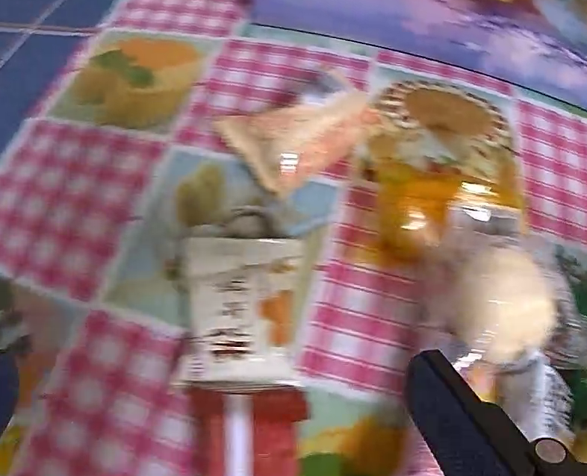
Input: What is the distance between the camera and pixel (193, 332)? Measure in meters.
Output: Around 0.225 meters.
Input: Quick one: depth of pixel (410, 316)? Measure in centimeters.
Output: I'd estimate 24.9 centimeters.
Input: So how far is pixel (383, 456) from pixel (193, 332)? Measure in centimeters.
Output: approx 11.8 centimeters
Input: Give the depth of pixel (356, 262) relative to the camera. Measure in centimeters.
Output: Approximately 26.4 centimeters.
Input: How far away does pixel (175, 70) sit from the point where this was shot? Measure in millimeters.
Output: It's roughly 341 millimeters from the lens.
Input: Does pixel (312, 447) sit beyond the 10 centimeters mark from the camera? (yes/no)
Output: Yes.
